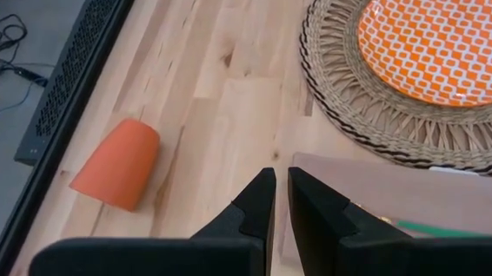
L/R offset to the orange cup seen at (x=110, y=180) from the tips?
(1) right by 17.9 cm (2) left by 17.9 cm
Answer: 2
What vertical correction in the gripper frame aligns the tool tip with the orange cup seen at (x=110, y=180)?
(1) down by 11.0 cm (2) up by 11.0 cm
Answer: 1
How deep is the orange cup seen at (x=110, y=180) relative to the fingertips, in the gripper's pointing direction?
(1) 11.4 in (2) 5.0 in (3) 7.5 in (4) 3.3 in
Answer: 3
